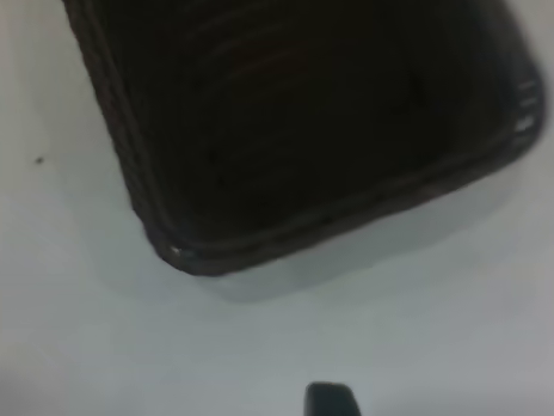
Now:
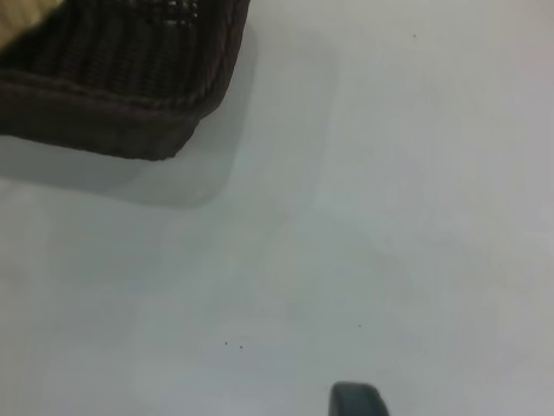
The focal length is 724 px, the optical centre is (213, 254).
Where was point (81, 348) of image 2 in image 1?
out of view
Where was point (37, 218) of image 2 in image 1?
[69, 285]
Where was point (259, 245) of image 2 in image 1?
[321, 267]
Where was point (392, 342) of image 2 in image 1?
[498, 361]
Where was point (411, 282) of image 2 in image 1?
[511, 278]
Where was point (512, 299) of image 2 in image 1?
out of view
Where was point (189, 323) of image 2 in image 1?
[260, 381]
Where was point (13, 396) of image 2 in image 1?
out of view
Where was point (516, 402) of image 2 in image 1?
out of view
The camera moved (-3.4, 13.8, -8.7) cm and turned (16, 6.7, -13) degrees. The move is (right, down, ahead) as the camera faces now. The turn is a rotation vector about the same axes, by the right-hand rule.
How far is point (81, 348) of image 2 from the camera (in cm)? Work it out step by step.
Same point in image 1: out of view, so can't triangulate
Depth ≈ 45.6 cm
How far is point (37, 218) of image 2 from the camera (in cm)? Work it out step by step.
Same point in image 1: (69, 285)
Lens distortion: small
With the camera's turn undone = (69, 285) rotated by (-16, -6.7, 13) degrees = (-58, 451)
Disparity in y = 451 - 218 = 233 px
Pixels from centre = 451 - 254 = 197 px
Depth = (focal length · move down - pixels from centre · move ahead) / disparity = (724 · 13.8 - 197 · (-8.7)) / 233 = (9991.2 - (-1713.9)) / 233 = 11705.1 / 233 = 50.2 cm
